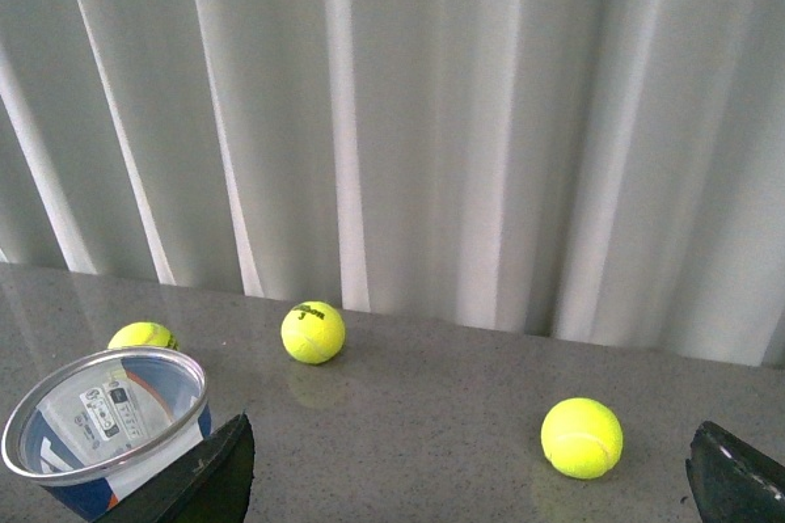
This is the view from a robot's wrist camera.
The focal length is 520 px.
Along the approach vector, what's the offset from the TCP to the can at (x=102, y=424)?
about 0.109m
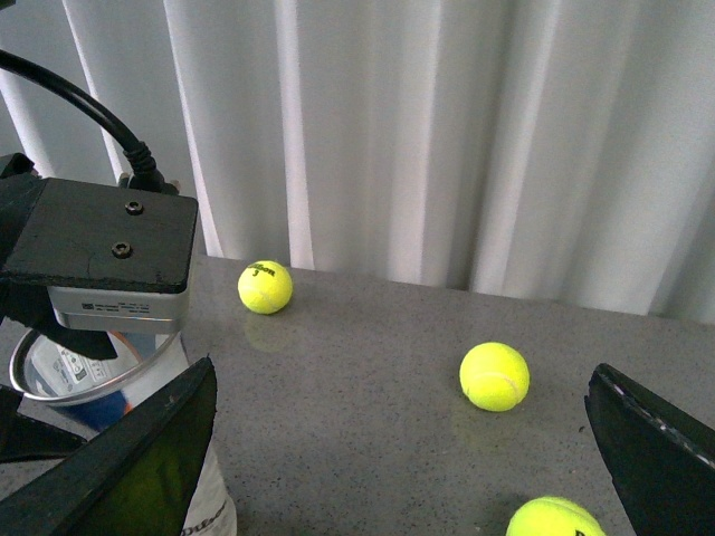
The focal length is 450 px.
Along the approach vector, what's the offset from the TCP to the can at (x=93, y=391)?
about 0.068m
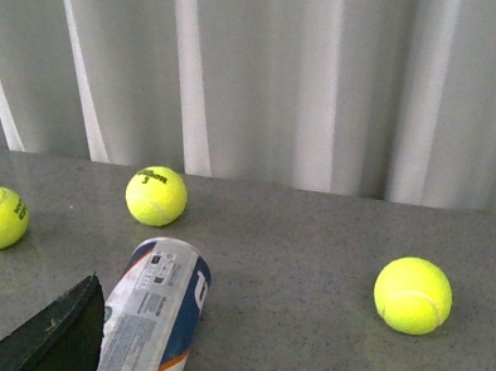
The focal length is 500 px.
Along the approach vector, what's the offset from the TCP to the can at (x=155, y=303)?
about 0.213m
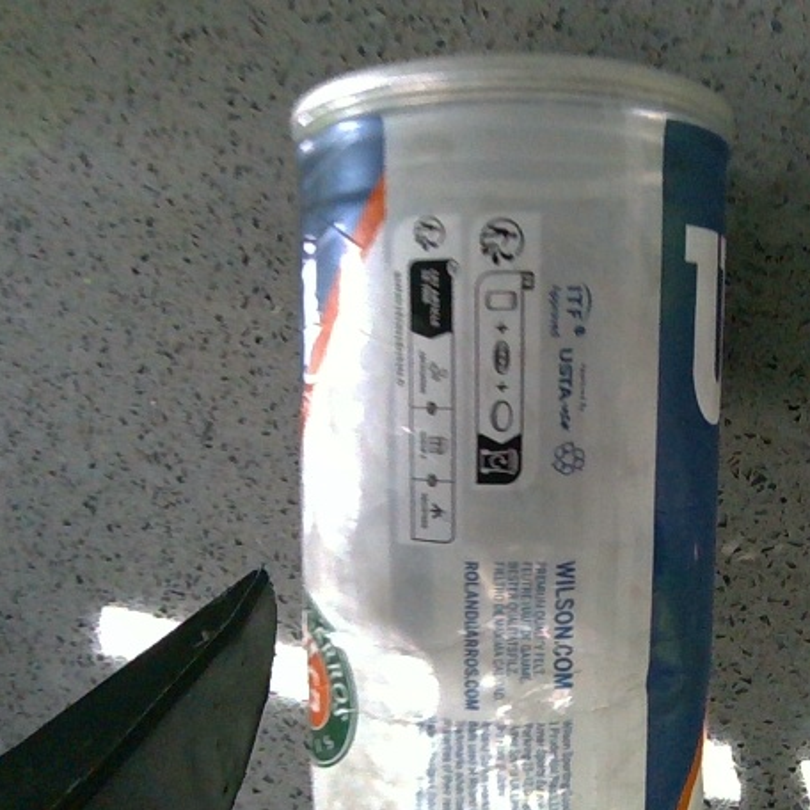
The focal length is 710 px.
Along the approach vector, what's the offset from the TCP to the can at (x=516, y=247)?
about 0.017m
